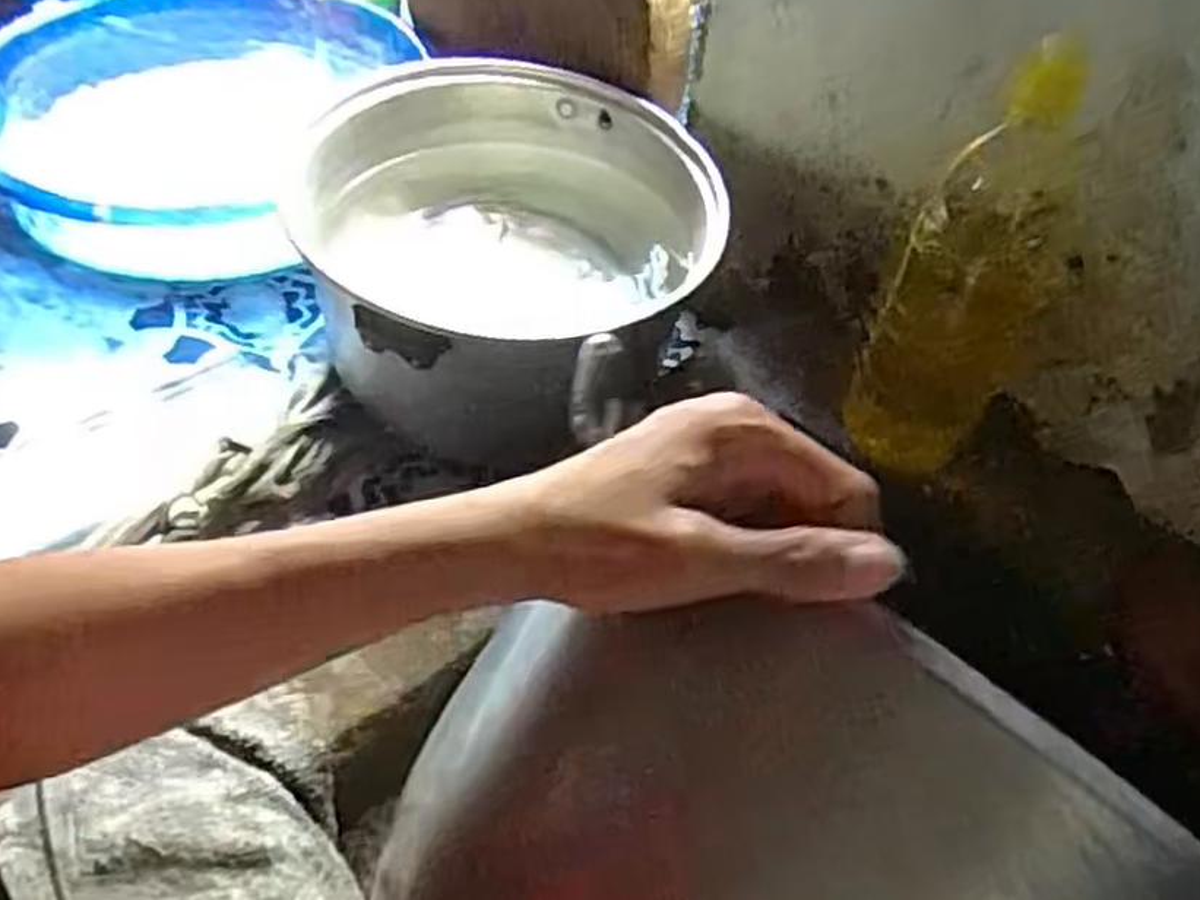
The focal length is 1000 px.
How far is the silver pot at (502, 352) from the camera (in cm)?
67.4
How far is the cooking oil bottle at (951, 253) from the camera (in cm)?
57.2
